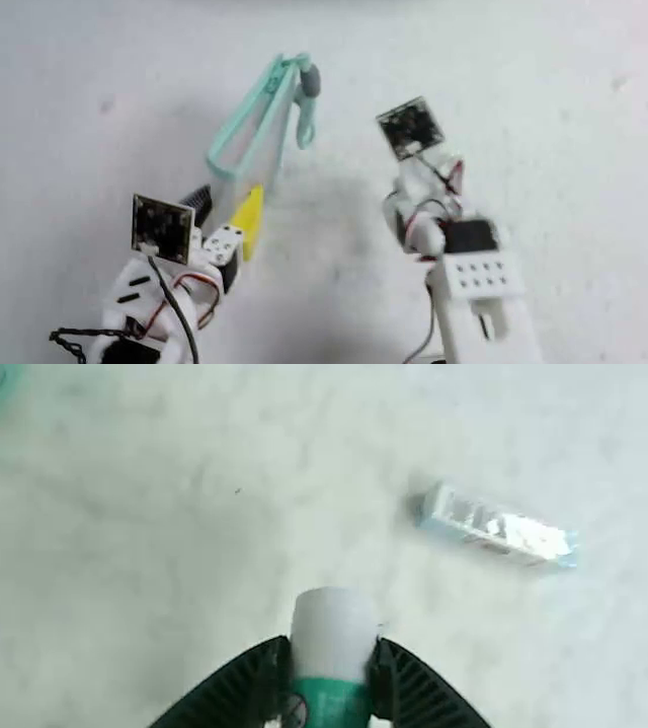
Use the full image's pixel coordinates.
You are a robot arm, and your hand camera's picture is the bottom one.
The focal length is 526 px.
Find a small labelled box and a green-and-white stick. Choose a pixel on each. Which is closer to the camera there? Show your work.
Small labelled box: at (496, 531), depth ≈ 20.6 cm
Green-and-white stick: at (330, 626), depth ≈ 12.5 cm
Compare the depths: 12.5 < 20.6
Closer: green-and-white stick
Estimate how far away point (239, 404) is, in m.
0.20
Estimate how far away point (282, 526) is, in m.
0.20
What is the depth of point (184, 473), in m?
0.20
